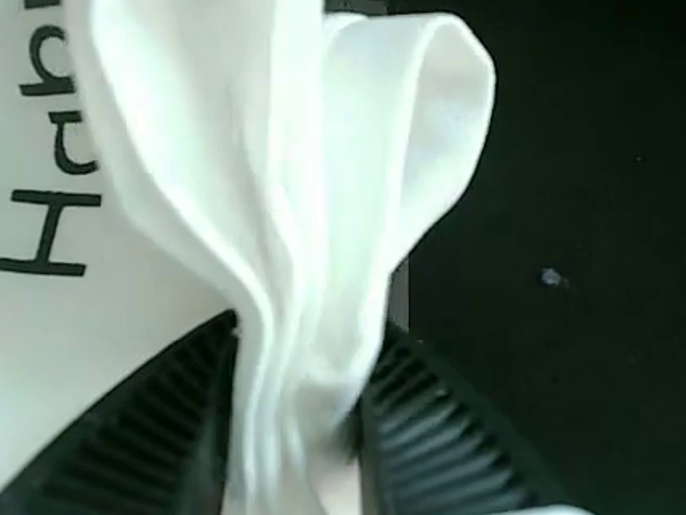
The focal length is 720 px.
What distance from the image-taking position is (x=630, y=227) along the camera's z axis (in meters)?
0.260

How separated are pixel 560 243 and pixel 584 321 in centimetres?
2.8

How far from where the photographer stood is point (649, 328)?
262 millimetres

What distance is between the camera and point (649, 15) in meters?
0.269

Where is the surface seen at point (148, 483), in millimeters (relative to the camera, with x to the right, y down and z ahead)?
(-24, 28, 90)

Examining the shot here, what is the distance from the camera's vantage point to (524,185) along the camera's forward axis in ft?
0.798

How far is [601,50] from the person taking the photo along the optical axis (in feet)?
0.849

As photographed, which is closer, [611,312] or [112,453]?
[112,453]

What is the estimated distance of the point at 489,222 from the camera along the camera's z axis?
23.7 cm

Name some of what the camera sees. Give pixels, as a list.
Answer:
- white shirt (273, 196)

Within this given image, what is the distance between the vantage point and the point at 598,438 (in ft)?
0.825

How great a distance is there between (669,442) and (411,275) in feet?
0.385

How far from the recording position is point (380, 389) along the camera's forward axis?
0.353 feet

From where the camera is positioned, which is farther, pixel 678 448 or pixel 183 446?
pixel 678 448

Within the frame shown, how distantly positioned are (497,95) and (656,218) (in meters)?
0.077

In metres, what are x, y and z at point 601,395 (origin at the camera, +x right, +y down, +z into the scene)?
(0.088, 0.047, 0.253)

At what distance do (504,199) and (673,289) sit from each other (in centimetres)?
7.8
